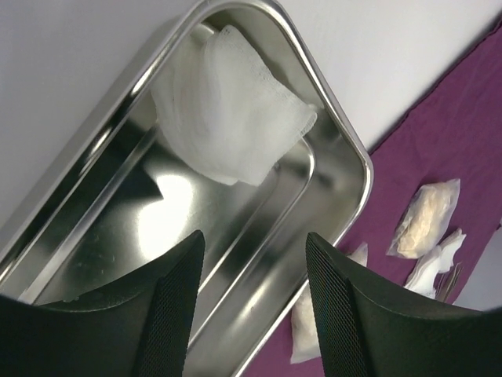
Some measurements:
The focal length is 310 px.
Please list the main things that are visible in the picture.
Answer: Metal tray, folded whitish material, purple cloth, small packets, gripper fingers
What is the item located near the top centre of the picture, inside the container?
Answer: It is a folded piece of thin, whitish, slightly translucent material.
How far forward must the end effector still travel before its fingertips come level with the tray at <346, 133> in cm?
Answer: Approx. 5.7 centimeters
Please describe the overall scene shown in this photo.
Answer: A shiny metal tray containing a folded, whitish piece of thin material rests on a pale surface, partly over a dark purple cloth. Several small items, including clear packets with pale contents, lie on the cloth to the right. Two dark gripper fingers extend into view from the bottom edge.
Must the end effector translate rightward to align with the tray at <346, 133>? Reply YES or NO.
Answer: YES
